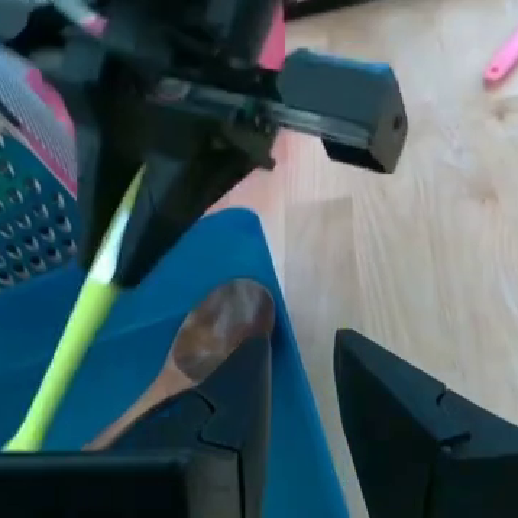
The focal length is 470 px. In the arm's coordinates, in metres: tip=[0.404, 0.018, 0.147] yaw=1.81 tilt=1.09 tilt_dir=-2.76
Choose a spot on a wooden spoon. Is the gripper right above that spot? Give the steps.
Wooden spoon: pixel (181, 356)
Where the gripper would land: (359, 507)
Error right in the picture: about -0.090 m
Error up in the picture: about 0.084 m
Picture right, in the arm's axes = (cos(yaw), sin(yaw)) = (cos(1.81), sin(1.81)) = (-0.237, 0.972)
Picture up, in the arm's axes = (-sin(yaw), cos(yaw)) = (-0.972, -0.237)
Move = error right * picture right + error up * picture up = -0.090 * (-0.237, 0.972) + 0.084 * (-0.972, -0.237) = (-0.060, -0.107) m
New position = tip + move = (0.404, 0.018) + (-0.060, -0.107) = (0.344, -0.089) m
Length of the move = sqrt((-0.060)^2 + (-0.107)^2) = 0.123 m
Lined up (within 0.02 m)? 0.123 >= 0.02, so no
